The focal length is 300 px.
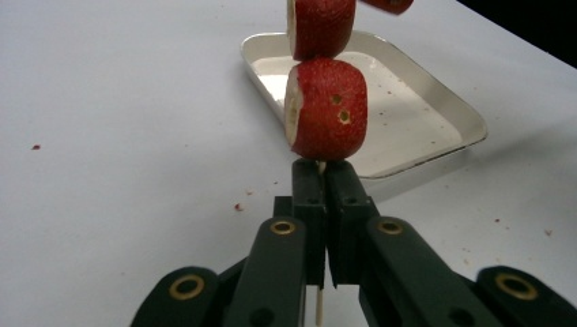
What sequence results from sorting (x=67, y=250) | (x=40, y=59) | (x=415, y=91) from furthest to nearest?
1. (x=415, y=91)
2. (x=40, y=59)
3. (x=67, y=250)

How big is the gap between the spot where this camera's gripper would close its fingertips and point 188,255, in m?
0.06

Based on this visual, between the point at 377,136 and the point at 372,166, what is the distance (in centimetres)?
3.0

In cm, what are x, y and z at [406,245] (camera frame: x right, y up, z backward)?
(2.4, -1.7, -6.1)

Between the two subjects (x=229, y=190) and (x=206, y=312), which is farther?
(x=229, y=190)

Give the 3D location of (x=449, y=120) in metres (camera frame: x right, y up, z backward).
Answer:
(0.129, 0.034, -0.235)

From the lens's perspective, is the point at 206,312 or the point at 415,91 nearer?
the point at 206,312

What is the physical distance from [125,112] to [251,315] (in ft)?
0.53

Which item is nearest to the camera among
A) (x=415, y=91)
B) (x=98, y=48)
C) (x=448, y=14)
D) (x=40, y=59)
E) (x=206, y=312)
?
(x=206, y=312)

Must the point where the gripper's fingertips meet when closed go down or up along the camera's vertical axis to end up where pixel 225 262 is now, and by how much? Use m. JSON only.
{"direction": "down", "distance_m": 0.035}

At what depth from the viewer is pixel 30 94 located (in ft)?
0.54

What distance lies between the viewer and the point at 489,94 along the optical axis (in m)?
0.29

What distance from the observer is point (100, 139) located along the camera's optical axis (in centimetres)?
15.4

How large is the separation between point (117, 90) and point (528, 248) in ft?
0.86

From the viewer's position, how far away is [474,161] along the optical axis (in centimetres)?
21.3

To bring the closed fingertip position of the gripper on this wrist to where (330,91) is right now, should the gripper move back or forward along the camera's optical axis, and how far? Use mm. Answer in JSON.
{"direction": "back", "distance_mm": 44}

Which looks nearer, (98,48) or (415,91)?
(98,48)

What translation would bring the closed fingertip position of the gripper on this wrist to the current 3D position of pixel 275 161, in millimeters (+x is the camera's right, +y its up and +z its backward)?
(-17, 9, -57)

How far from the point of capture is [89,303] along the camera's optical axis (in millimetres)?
106

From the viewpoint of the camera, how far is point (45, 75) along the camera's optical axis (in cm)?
17.6

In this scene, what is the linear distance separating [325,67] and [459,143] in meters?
0.19

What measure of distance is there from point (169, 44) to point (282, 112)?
11.6 cm

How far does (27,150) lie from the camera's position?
0.14 meters

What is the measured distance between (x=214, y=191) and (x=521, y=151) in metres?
0.24

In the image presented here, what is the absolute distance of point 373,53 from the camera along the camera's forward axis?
281mm

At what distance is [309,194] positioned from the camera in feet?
0.26

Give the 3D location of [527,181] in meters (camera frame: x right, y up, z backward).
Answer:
(0.172, -0.013, -0.211)
